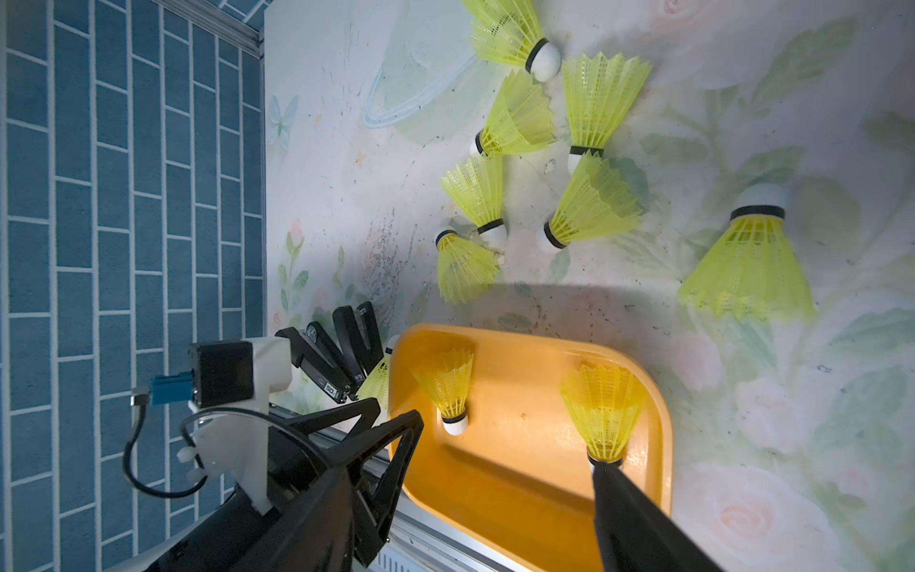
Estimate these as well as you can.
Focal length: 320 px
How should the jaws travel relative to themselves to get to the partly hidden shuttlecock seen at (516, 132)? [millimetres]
right 46 millimetres, up 81 millimetres and forward 242 millimetres
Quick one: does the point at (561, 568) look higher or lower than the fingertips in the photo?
lower
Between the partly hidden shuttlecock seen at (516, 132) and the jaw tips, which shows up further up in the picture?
the partly hidden shuttlecock seen at (516, 132)
